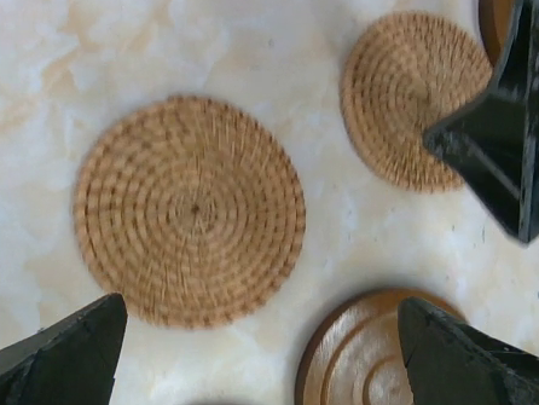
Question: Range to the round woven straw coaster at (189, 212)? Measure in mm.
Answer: 217 millimetres

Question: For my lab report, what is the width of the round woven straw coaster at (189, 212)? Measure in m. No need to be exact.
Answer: 0.11 metres

